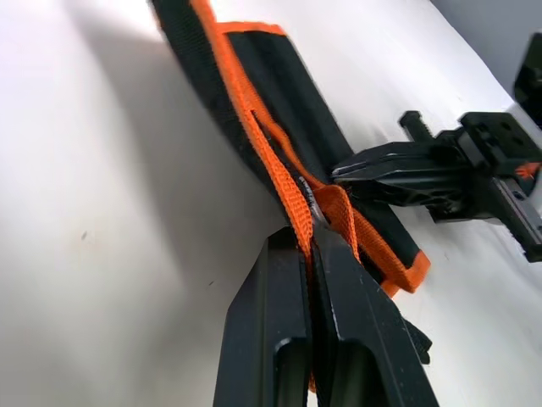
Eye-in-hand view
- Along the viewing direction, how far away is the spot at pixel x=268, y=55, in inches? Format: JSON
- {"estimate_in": 7.3}
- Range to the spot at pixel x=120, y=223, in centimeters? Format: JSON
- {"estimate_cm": 11.4}
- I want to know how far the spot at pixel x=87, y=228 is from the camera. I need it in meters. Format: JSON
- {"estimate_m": 0.108}
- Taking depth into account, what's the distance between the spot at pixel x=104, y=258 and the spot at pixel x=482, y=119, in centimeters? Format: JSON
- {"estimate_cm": 18.8}
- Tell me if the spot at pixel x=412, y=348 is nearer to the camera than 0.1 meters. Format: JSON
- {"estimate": true}
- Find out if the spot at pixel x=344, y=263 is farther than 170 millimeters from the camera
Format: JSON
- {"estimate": false}
